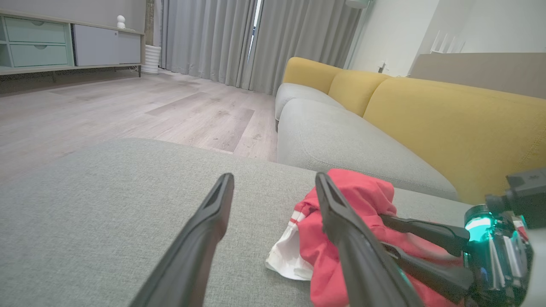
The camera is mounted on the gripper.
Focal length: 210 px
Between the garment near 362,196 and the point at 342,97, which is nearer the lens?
The garment near 362,196.
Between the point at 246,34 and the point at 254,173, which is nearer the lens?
The point at 254,173.
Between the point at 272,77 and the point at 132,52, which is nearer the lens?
The point at 132,52.
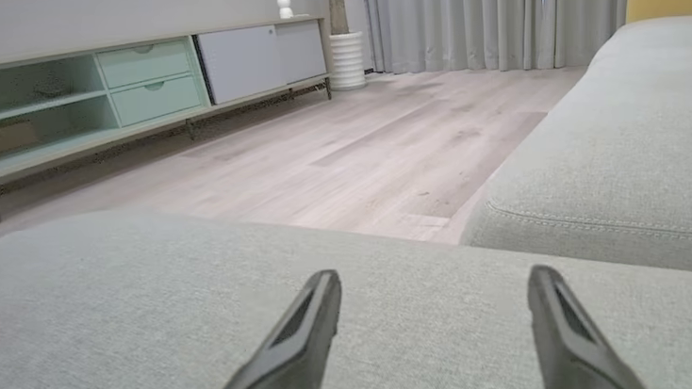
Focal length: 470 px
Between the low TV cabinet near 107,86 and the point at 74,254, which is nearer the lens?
The point at 74,254.
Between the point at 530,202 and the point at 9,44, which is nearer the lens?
The point at 530,202.
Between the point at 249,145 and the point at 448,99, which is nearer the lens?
The point at 249,145.
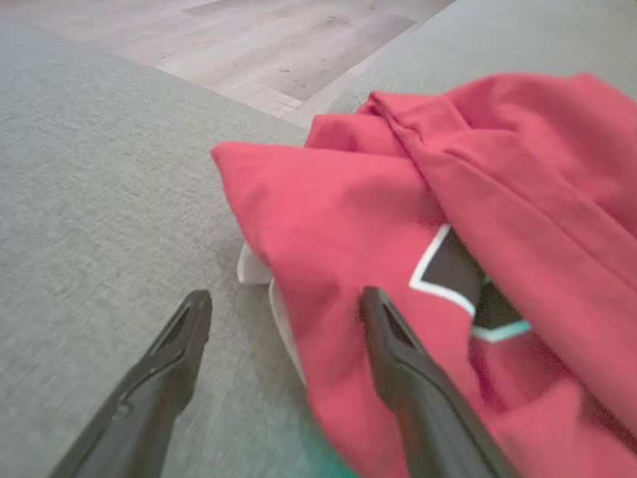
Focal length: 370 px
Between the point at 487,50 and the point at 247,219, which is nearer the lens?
The point at 247,219.
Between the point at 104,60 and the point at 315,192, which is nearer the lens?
The point at 315,192.
